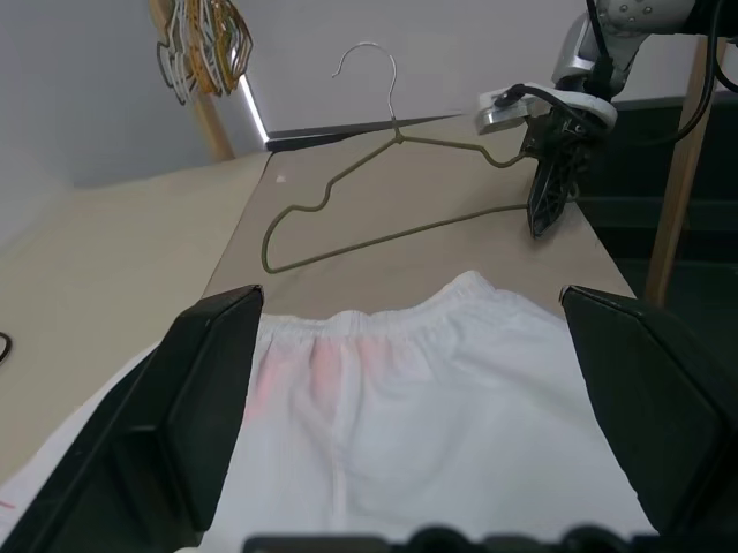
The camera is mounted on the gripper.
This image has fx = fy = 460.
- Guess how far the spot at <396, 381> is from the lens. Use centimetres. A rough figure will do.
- 33 centimetres
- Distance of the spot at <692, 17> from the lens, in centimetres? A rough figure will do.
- 34 centimetres
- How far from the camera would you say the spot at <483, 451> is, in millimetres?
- 285 millimetres
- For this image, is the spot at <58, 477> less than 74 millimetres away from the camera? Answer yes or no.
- yes
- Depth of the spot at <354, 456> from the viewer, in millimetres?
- 299 millimetres
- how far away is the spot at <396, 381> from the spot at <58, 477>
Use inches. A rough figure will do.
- 11 inches
